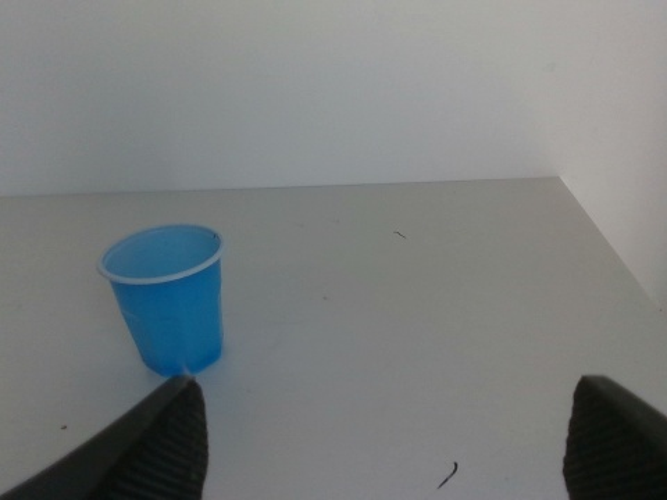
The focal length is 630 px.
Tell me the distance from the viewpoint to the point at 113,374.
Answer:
39.3 centimeters.
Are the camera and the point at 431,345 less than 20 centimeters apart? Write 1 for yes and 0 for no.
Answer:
0
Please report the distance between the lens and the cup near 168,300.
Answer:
35.1 centimeters.
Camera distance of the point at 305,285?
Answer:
47.4 centimeters.
